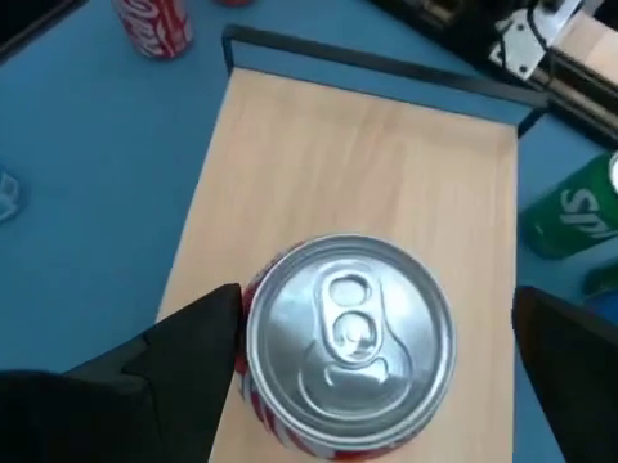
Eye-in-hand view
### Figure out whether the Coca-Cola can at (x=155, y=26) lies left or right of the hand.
left

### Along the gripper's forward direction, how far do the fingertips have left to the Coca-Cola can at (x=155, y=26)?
approx. 344 mm

